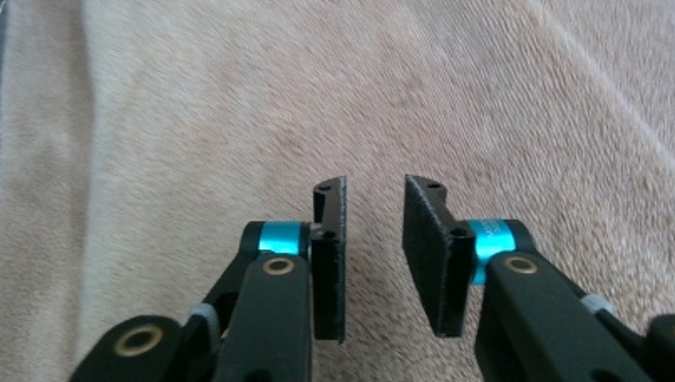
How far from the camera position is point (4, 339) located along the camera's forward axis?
0.614 ft

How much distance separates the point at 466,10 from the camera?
7.50 inches

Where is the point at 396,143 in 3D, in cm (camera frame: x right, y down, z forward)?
(2.9, -2.4, 18.4)

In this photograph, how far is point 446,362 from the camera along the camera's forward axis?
142 mm

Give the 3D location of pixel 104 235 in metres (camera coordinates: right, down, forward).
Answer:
(-0.125, 0.024, 0.195)

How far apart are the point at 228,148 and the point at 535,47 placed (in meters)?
0.161

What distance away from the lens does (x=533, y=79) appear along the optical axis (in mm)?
170

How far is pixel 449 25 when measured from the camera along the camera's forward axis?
0.193 meters

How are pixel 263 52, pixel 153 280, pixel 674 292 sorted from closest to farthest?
1. pixel 674 292
2. pixel 153 280
3. pixel 263 52

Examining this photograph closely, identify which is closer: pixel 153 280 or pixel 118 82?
pixel 153 280

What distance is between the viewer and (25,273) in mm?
201

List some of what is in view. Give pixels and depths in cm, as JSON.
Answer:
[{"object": "towel", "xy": [319, 94], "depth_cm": 20.0}]

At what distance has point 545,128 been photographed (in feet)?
0.539

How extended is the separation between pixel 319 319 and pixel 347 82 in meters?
0.144

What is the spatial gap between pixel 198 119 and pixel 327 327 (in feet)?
0.527

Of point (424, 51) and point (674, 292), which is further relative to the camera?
point (424, 51)

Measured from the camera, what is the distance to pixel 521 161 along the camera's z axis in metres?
0.166

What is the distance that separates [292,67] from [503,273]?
175 mm
